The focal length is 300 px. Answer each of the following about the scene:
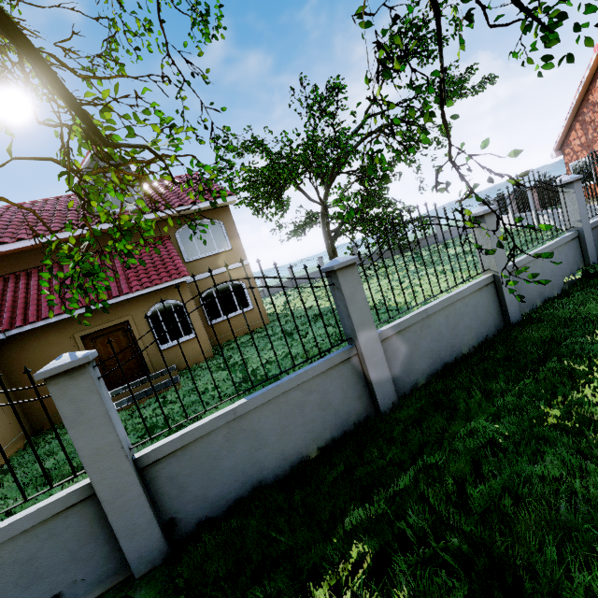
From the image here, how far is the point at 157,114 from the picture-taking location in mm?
3623

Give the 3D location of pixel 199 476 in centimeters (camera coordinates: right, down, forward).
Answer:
(-124, 222, 373)

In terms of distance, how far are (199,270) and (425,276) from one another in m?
10.3

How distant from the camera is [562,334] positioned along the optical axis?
5.14m

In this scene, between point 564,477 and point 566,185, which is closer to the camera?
point 564,477

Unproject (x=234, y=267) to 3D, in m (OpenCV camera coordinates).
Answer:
(-3.04, -1.49, 14.22)

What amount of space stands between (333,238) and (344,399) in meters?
23.9

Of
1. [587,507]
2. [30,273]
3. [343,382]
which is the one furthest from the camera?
[30,273]

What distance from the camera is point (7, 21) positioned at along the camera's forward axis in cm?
202

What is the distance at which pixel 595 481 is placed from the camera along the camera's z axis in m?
2.63

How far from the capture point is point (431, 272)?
14391mm

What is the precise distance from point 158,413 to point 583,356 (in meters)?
8.56

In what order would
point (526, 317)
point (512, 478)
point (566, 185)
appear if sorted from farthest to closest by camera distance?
point (566, 185) → point (526, 317) → point (512, 478)

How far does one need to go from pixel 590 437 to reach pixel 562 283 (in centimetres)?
591

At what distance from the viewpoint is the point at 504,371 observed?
15.2 feet

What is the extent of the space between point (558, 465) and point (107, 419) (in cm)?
458

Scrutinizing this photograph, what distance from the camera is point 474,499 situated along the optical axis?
111 inches

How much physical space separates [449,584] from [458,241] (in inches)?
947

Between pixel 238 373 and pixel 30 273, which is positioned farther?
pixel 30 273

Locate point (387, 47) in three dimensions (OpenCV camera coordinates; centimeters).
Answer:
(95, -271, 322)

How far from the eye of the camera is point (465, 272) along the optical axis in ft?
39.2

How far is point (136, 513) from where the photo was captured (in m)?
3.33

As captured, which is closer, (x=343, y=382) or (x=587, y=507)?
(x=587, y=507)
